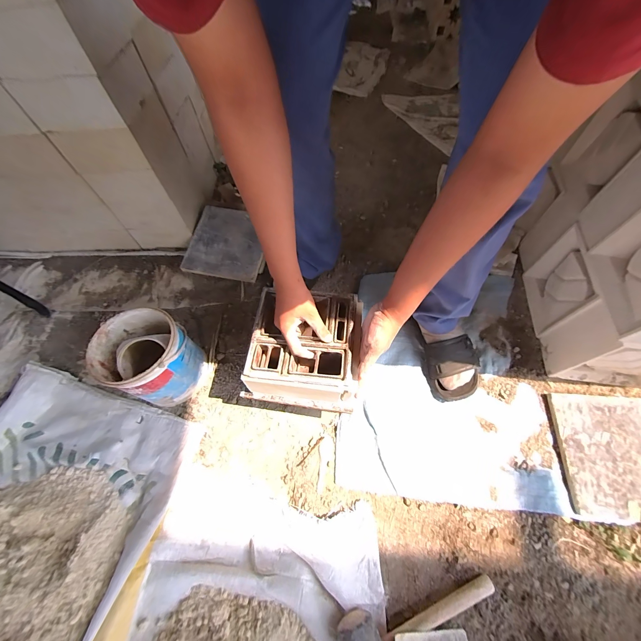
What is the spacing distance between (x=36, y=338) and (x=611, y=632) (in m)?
1.456

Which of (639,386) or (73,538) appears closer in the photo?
(73,538)

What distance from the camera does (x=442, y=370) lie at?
651 millimetres

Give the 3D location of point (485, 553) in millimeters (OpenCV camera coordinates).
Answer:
(323, 457, 539)

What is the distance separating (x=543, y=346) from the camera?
26.87 inches

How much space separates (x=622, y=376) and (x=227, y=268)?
3.394 feet

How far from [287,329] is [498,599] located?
2.078ft

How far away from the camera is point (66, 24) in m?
0.481

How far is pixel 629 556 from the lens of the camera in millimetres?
525

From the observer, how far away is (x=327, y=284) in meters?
0.851

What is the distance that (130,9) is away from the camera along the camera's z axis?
64.4cm

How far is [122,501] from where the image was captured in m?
0.581

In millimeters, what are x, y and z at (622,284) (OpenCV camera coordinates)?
(558, -67, 508)

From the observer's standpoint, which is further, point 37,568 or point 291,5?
point 37,568

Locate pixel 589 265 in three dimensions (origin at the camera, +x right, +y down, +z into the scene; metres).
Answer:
(0.562, -0.115, 0.575)

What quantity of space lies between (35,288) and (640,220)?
5.006ft

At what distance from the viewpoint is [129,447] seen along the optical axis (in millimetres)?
637

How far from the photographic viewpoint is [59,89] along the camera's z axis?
561mm

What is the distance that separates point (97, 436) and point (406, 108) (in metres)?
1.700

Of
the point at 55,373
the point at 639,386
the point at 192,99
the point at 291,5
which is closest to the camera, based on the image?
the point at 291,5

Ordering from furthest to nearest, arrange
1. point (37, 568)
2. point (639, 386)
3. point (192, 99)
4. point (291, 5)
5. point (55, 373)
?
point (192, 99) > point (55, 373) > point (639, 386) > point (37, 568) > point (291, 5)

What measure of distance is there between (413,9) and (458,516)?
276.7 centimetres

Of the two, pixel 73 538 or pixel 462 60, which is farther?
pixel 73 538
